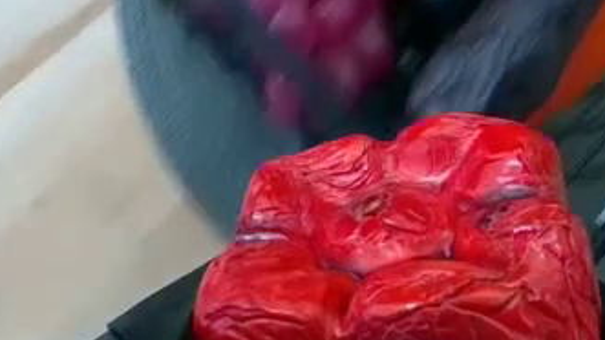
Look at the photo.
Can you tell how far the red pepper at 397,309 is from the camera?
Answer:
About 7.0 centimetres.
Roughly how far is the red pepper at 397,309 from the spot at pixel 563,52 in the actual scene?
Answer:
It comes to 17.2 centimetres.
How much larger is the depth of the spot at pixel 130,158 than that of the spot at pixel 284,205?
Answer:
Looks like 17.5 centimetres.
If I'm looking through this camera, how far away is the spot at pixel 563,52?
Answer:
Its depth is about 20.8 centimetres.
